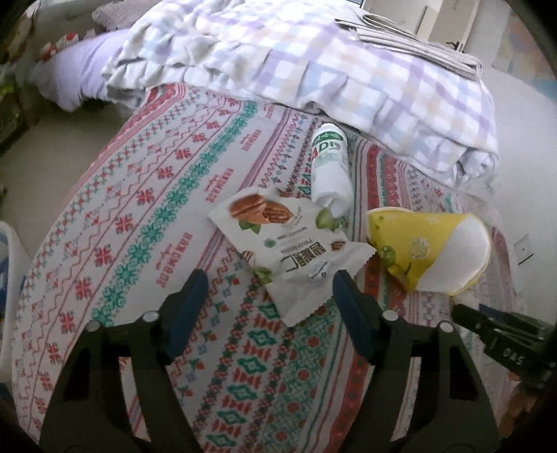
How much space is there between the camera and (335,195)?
143 millimetres

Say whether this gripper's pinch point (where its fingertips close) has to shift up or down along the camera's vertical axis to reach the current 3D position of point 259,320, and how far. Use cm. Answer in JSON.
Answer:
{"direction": "down", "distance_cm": 2.3}

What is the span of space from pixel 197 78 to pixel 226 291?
26.6 centimetres

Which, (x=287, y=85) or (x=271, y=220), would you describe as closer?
(x=271, y=220)

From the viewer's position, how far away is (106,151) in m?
0.163

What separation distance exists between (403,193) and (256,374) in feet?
0.767

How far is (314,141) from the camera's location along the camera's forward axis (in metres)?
0.189

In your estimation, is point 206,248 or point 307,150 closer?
point 206,248

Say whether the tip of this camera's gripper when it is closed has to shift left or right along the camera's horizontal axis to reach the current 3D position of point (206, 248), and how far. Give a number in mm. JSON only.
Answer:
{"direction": "left", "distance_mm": 41}

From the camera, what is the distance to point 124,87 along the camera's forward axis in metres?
0.251

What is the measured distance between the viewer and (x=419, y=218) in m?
0.124

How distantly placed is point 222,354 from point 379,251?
12.6 centimetres

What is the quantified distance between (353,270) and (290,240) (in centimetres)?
4.6

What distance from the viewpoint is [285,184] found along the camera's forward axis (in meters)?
0.181

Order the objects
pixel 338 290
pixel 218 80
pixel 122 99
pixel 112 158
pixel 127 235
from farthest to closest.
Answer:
pixel 122 99 > pixel 218 80 > pixel 112 158 > pixel 127 235 > pixel 338 290

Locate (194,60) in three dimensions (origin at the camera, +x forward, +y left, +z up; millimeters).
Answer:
(207, 98, 205)

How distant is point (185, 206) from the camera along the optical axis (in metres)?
0.147

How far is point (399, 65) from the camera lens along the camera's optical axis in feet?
0.529

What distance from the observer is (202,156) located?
18.0 centimetres

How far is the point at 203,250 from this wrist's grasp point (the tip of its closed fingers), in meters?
0.045

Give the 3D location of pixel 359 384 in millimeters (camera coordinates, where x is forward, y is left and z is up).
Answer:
(97, -57, -105)

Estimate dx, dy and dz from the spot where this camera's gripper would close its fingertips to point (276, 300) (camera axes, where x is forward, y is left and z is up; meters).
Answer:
(-0.011, -0.004, -0.012)

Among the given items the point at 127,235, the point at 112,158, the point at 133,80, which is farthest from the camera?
the point at 133,80

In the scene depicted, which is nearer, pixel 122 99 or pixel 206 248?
pixel 206 248

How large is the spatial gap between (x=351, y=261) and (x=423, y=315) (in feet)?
0.301

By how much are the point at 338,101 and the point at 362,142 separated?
68mm

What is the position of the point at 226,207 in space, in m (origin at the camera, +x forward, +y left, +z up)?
(0.142, 0.029, 0.008)
